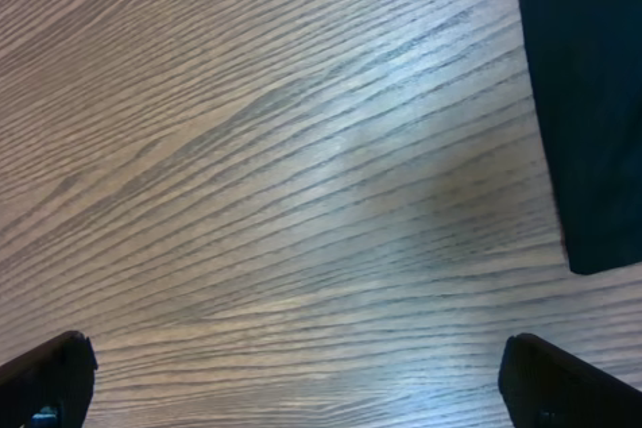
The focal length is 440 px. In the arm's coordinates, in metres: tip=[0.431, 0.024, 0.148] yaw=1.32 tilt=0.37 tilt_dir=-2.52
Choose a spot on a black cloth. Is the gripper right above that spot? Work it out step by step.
Black cloth: at (629, 14)
Spot straight below the gripper: (378, 206)
Gap right in the image ≈ 0.106 m
Gap up in the image ≈ 0.094 m
Image right, in the arm's axes = (cos(yaw), sin(yaw)) = (cos(1.32), sin(1.32)) = (0.248, 0.969)
Image up, in the arm's axes = (-sin(yaw), cos(yaw)) = (-0.969, 0.248)
Move = gap right * image right + gap up * image up = 0.106 * (0.248, 0.969) + 0.094 * (-0.969, 0.248) = (-0.065, 0.126) m
New position = tip + move = (0.431, 0.024) + (-0.065, 0.126) = (0.366, 0.150) m
Distance to move = sqrt((-0.065)^2 + 0.126^2) = 0.142 m
Lined up (within 0.02 m)? 0.142 >= 0.02, so no
